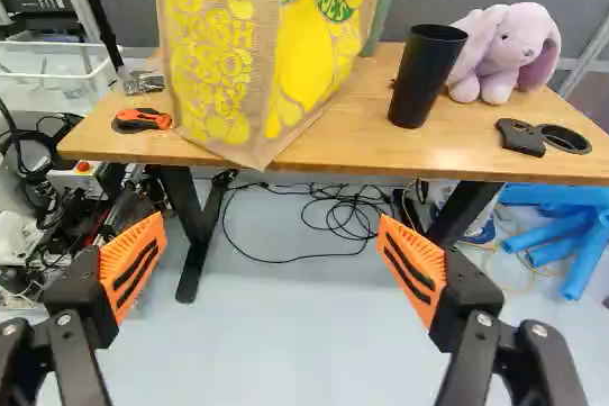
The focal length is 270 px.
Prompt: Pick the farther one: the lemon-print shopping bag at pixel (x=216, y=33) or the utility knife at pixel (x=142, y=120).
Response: Looks like the utility knife.

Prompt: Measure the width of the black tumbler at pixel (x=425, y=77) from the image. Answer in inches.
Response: Approximately 3.1 inches.

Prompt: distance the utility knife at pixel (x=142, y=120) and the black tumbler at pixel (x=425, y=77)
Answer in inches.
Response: Just about 19.2 inches.

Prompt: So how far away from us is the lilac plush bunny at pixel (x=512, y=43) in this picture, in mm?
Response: Approximately 501 millimetres.

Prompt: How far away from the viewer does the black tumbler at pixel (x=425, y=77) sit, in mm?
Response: Roughly 446 millimetres.

